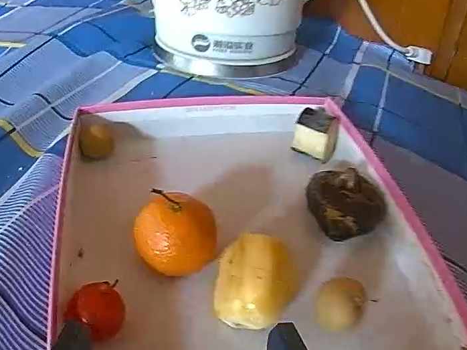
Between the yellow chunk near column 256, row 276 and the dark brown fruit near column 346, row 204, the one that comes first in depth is the yellow chunk.
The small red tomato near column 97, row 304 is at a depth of 17.2 centimeters.
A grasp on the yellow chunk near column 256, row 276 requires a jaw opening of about 3.7 centimeters.
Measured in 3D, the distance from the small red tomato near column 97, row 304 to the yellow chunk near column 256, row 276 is 7.0 centimeters.
